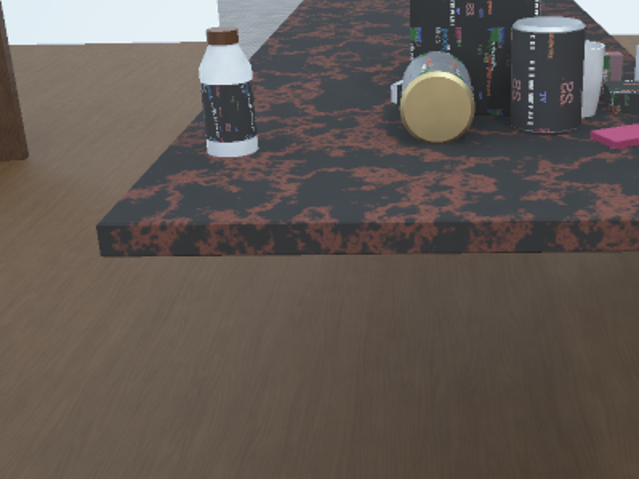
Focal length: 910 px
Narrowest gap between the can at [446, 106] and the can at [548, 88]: 40 mm
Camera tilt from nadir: 68°
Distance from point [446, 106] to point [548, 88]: 107 mm
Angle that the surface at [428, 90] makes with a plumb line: 0°
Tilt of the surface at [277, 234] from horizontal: 90°
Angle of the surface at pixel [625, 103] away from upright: 1°
